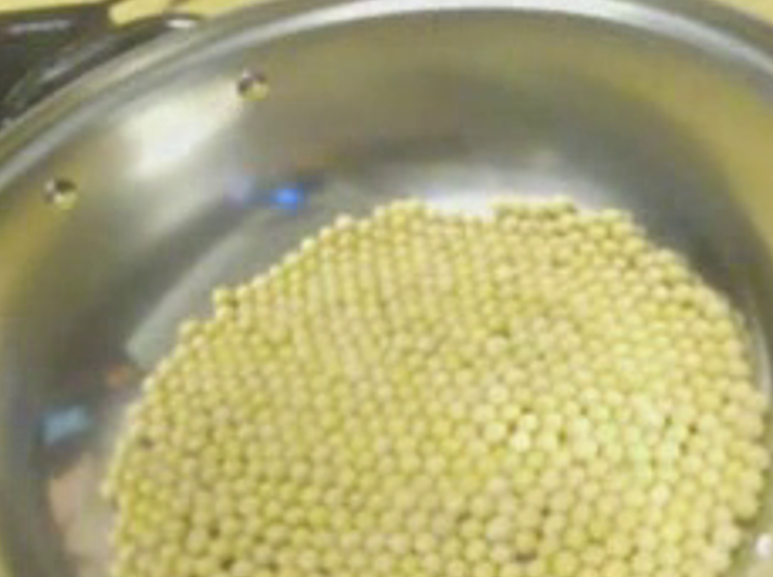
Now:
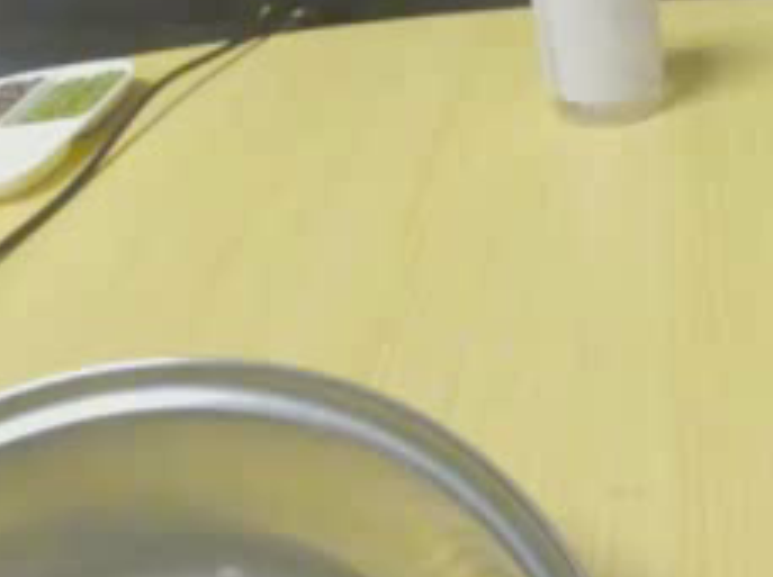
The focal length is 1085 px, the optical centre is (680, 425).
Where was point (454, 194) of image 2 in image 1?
out of view
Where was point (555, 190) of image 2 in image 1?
out of view
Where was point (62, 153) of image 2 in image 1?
out of view
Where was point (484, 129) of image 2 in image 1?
out of view
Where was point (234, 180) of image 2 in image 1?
out of view
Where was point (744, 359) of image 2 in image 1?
out of view
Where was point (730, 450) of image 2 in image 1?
out of view
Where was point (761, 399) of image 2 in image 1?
out of view
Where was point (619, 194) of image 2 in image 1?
out of view
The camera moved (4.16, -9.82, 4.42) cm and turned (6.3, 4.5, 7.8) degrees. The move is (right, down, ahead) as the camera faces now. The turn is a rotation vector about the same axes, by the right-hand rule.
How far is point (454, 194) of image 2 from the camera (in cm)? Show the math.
Match in image 1: out of view, so can't triangulate
Depth by eye: about 47.9 cm
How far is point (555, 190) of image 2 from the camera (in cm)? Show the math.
Match in image 1: out of view, so can't triangulate
Depth by eye: about 47.6 cm
